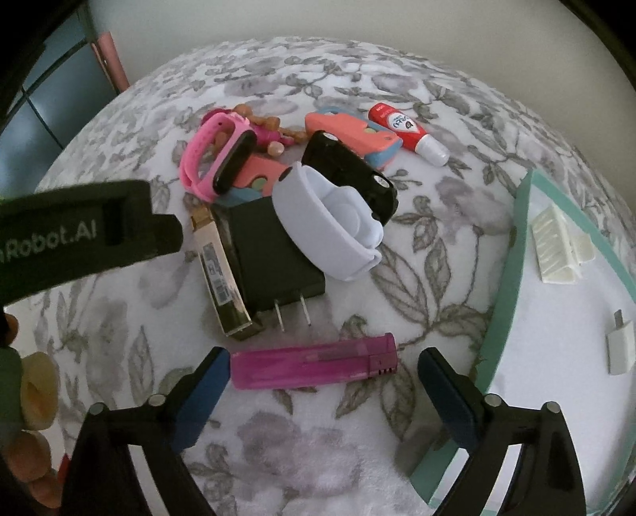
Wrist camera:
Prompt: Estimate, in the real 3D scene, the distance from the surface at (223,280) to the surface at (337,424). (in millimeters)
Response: approx. 91 mm

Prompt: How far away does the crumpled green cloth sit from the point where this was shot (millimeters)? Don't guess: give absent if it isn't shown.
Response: absent

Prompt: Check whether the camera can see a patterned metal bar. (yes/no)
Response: no

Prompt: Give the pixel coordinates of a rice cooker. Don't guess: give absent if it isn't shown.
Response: absent

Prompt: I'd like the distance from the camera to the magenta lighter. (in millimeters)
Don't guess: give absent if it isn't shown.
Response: approx. 108 mm

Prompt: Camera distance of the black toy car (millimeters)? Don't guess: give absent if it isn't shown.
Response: approx. 126 mm

